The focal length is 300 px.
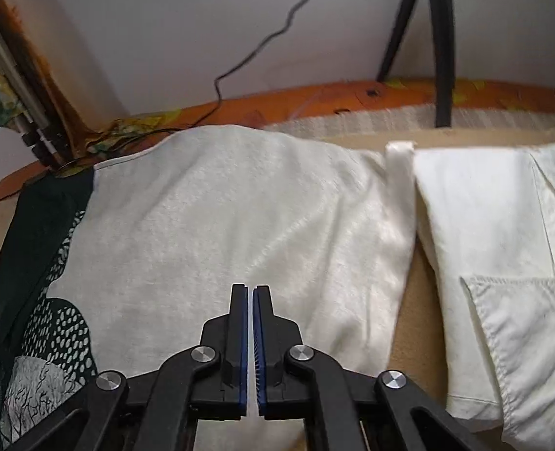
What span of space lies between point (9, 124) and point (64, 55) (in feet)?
0.39

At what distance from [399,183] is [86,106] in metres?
0.39

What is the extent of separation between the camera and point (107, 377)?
0.06 meters

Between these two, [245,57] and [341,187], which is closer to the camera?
[341,187]

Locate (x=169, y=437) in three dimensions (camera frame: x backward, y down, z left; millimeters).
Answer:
(-45, 41, 19)

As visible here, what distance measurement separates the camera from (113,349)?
0.15 m

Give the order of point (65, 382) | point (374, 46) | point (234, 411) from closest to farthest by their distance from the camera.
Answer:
point (234, 411) < point (65, 382) < point (374, 46)

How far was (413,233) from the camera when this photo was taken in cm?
16.1

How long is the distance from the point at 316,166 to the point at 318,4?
226 millimetres

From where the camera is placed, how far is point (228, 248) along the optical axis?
6.86 inches

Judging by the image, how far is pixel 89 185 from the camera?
27.9cm

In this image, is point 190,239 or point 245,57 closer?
point 190,239

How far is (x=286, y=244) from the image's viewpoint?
0.562 ft

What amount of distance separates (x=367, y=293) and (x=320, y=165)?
0.286 ft

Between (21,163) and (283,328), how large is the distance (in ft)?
1.93

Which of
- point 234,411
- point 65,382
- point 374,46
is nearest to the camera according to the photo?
point 234,411

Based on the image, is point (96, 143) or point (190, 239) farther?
point (96, 143)

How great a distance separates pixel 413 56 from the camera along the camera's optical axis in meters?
0.29

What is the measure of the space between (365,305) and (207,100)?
12.28 inches

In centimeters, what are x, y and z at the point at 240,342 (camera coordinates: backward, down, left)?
(-8.1, 3.4, 1.0)

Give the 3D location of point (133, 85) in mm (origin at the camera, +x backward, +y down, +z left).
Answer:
(-323, -181, 180)

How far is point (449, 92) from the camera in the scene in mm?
232

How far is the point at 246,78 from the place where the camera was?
0.33m
